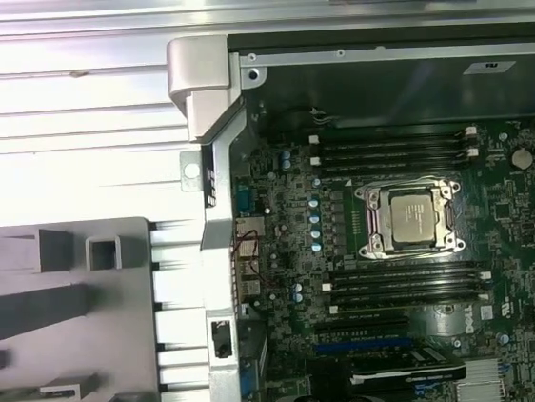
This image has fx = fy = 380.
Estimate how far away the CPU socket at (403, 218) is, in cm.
36.7
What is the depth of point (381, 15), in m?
0.382
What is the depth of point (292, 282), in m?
0.354
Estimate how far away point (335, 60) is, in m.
0.212
